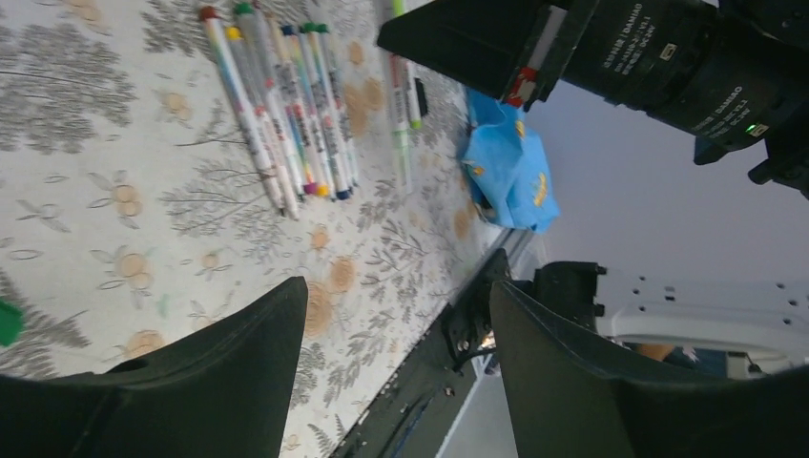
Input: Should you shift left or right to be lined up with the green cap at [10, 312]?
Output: left
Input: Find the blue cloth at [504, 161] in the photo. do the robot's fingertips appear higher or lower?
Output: Lower
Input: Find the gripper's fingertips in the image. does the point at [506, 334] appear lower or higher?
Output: Lower
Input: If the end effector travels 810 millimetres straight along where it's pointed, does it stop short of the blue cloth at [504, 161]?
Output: No
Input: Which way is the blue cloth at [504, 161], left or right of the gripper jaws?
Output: right
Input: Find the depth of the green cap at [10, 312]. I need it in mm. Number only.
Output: 165
